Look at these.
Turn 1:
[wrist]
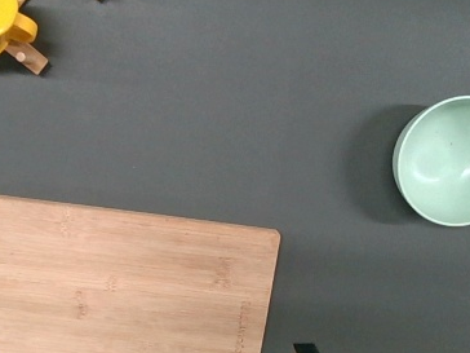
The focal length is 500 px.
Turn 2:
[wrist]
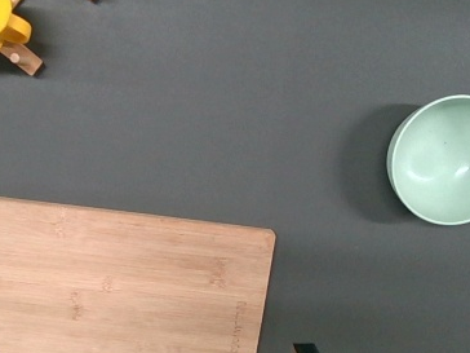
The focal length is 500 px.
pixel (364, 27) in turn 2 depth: 22 in
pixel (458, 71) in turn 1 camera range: 23 in
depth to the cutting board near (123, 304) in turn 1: 22 in
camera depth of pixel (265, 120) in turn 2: 22 in
